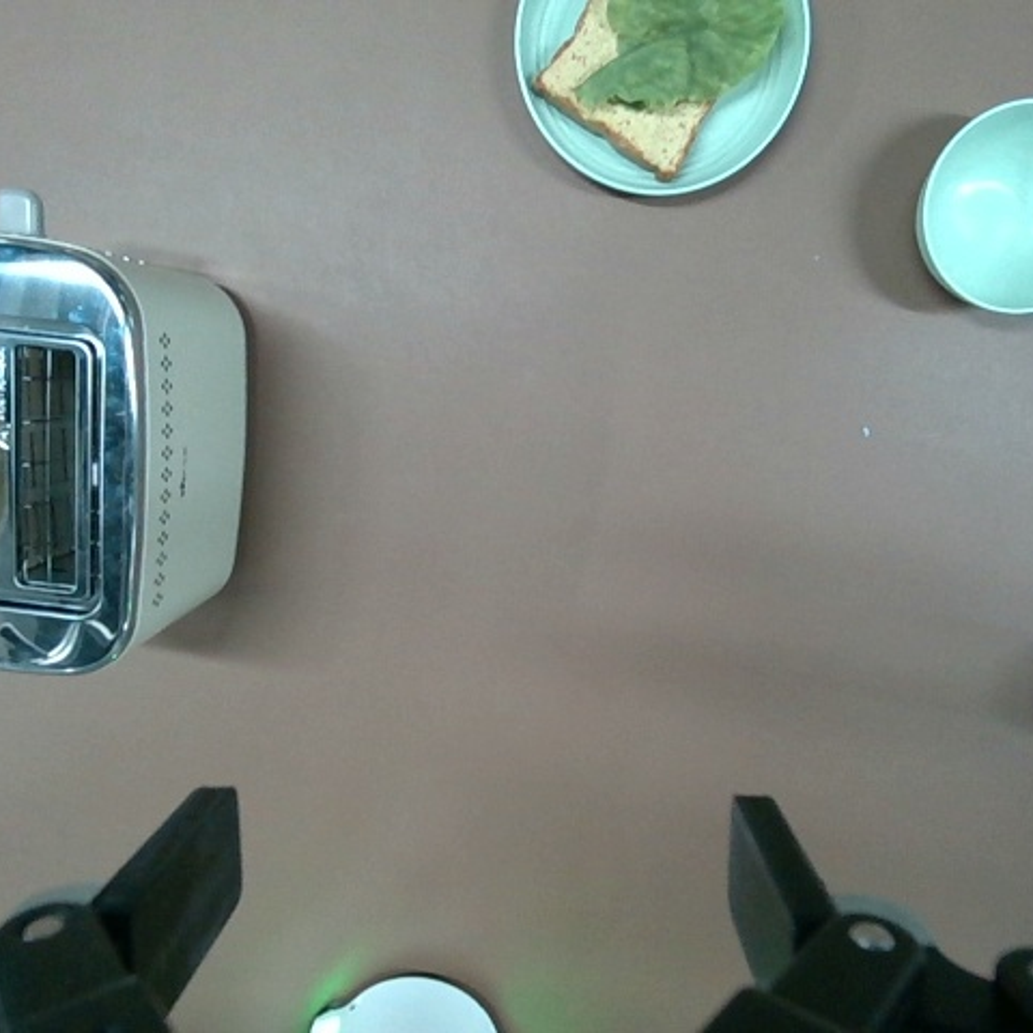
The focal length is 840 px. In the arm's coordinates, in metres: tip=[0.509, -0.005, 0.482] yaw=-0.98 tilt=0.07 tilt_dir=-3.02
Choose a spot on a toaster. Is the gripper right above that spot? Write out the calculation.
Toaster: at (108, 356)
Going straight down, the gripper lands at: (544, 513)
Offset right in the picture ≈ -0.233 m
Offset up in the picture ≈ 0.115 m
Picture right, in the arm's axes = (cos(yaw), sin(yaw)) = (cos(-0.98), sin(-0.98)) = (0.557, -0.830)
Picture up, in the arm's axes = (-sin(yaw), cos(yaw)) = (0.830, 0.557)
Move = offset right × picture right + offset up × picture up = -0.233 × (0.557, -0.830) + 0.115 × (0.830, 0.557) = (-0.034, 0.257) m
Target = tip + move = (0.509, -0.005) + (-0.034, 0.257) = (0.475, 0.252) m
Length of the move = √((-0.034)² + 0.257²) = 0.259 m
Lined up (within 0.02 m)? 0.259 ≥ 0.02, so no
